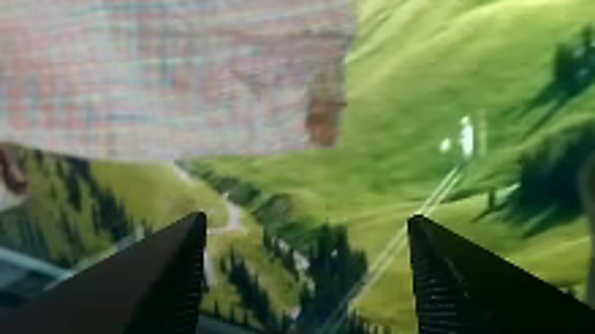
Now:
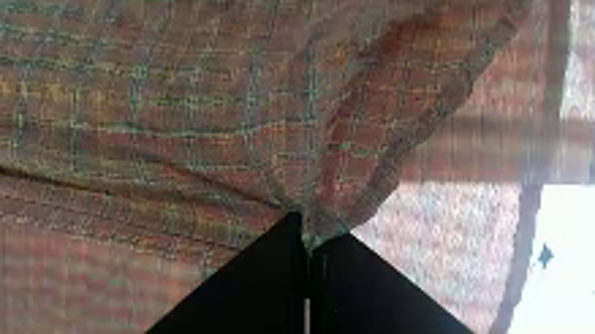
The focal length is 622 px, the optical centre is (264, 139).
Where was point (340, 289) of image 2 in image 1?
on the gripper
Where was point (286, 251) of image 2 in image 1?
on the gripper
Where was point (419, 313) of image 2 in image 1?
on the gripper
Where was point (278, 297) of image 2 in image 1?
on the gripper
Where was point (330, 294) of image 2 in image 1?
on the gripper
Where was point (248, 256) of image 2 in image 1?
on the gripper
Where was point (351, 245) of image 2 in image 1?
on the gripper
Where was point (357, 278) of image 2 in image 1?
on the gripper
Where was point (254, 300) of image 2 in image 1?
on the gripper
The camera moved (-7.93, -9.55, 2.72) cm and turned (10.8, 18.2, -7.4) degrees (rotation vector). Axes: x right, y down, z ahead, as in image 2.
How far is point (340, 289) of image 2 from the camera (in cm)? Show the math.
In image 1: it moves with the camera, so can't triangulate
Depth by eye ≈ 12.0 cm
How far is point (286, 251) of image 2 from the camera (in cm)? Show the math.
In image 1: it moves with the camera, so can't triangulate
Depth by eye ≈ 13.8 cm
